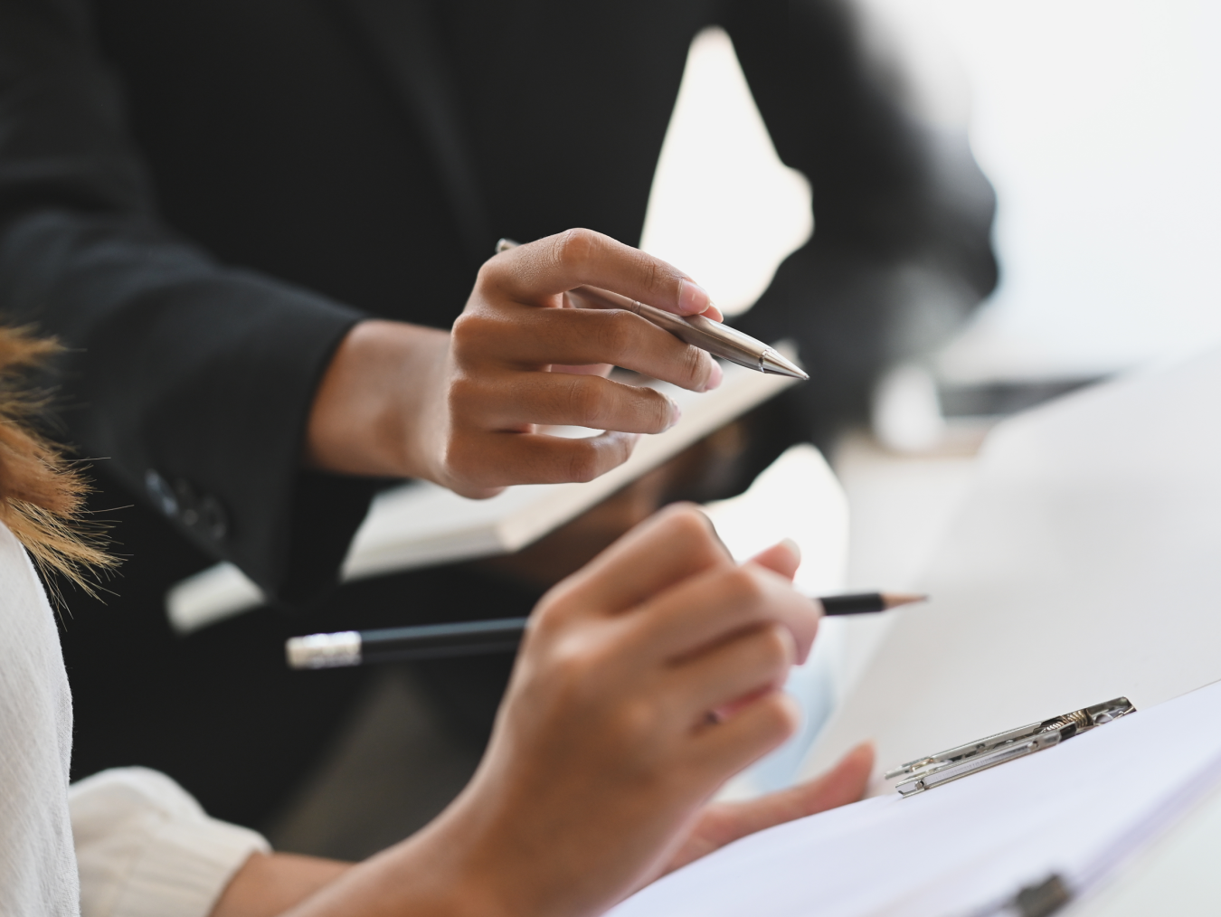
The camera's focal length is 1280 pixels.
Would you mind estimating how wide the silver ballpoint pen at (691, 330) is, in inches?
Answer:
0.3 inches.
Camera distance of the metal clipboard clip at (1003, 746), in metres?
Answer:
0.402 metres.
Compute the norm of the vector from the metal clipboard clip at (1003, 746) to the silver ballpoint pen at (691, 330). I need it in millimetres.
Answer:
164 millimetres.
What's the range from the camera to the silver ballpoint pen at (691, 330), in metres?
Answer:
0.382 metres.
